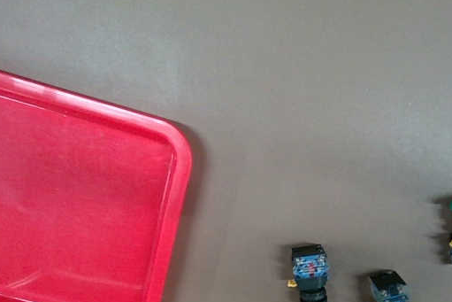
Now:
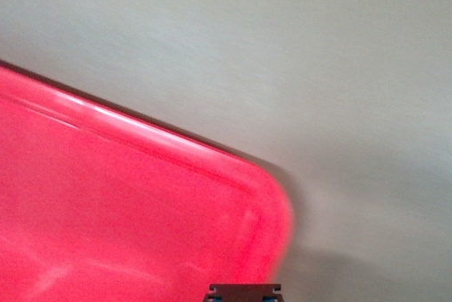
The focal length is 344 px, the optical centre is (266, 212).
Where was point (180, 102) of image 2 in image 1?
[115, 86]
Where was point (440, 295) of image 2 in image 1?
[305, 203]
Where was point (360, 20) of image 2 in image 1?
[225, 26]
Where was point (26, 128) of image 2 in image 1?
[7, 112]
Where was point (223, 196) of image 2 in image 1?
[151, 148]
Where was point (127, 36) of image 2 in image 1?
[74, 44]
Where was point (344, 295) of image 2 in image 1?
[242, 210]
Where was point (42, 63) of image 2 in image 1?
[15, 65]
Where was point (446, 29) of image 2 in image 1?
[278, 28]
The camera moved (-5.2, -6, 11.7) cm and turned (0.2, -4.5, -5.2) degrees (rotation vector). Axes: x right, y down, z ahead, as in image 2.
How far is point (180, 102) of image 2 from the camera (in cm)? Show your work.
In image 1: (115, 86)
Lens distortion: small
Without the rotation = (115, 86) rotated by (-0.2, 4.5, 5.2) degrees = (158, 79)
Disparity in y = 79 - 102 = -23 px
Pixels from centre = 79 - 212 = -133 px
Depth = (focal length * move down - pixels from centre * move ahead) / disparity = (344 * (-6) - (-133) * 11.7) / (-23) = (-2064 - (-1556.1)) / (-23) = -507.9 / (-23) = 22.1 cm
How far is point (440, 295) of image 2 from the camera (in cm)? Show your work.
In image 1: (305, 203)
Lens distortion: small
Without the rotation = (305, 203) rotated by (-0.2, 4.5, 5.2) degrees = (333, 209)
Disparity in x = 333 - 440 = -107 px
Pixels from centre = 333 - 266 = 67 px
Depth = (focal length * move right - pixels from centre * move ahead) / disparity = (344 * (-5.2) - 67 * 11.7) / (-107) = (-1788.8 - 783.9) / (-107) = -2572.7 / (-107) = 24.0 cm
